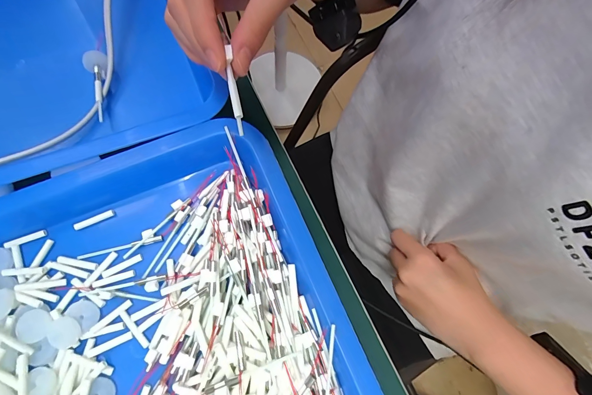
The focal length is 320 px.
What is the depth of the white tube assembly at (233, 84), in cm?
17.8
